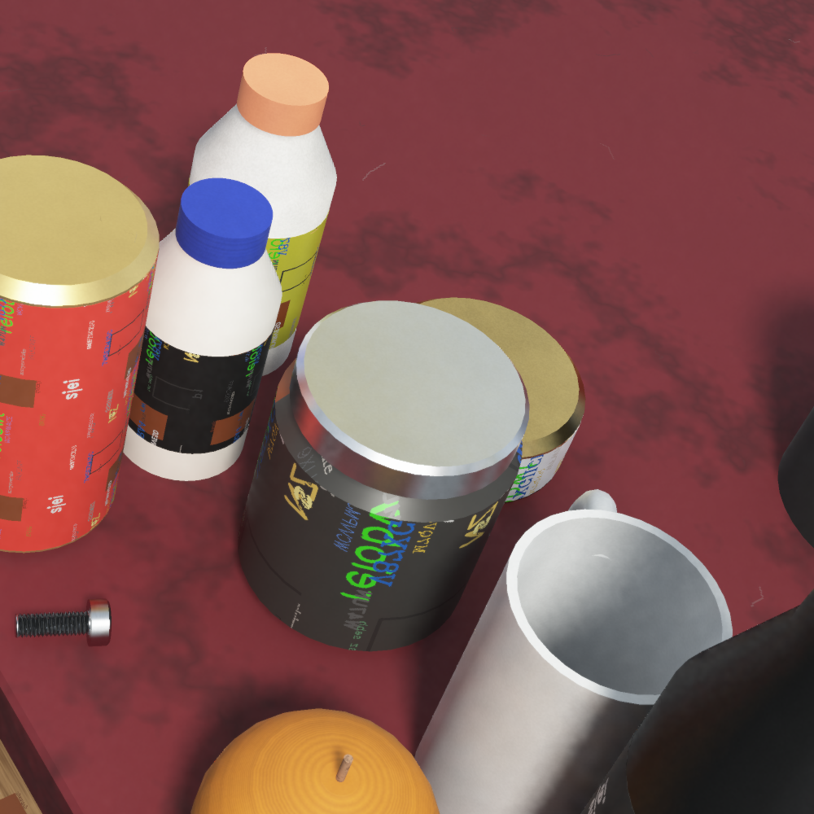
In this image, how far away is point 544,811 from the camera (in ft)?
1.440

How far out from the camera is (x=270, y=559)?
0.498 m

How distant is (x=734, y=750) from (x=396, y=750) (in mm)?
118

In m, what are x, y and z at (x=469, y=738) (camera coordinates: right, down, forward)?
(0.018, 0.097, 0.442)

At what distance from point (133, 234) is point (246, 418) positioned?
0.113 m

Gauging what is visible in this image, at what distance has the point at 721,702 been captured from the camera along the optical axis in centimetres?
33.8

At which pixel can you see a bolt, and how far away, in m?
(70,623), 0.483 m

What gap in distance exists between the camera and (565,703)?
0.405 meters

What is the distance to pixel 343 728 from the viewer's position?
1.379 feet

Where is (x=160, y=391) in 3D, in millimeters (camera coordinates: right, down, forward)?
(-84, -5, 518)

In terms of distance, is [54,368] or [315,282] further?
[315,282]

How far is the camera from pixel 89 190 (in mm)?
457

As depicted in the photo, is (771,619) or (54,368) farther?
(54,368)

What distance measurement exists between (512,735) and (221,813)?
8.3 cm

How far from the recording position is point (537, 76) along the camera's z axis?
796 millimetres

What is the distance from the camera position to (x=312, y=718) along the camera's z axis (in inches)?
16.65

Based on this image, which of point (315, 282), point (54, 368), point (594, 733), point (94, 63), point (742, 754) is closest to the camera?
point (742, 754)

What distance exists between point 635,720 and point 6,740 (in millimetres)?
208

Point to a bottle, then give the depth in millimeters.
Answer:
(205, 334), 496 millimeters
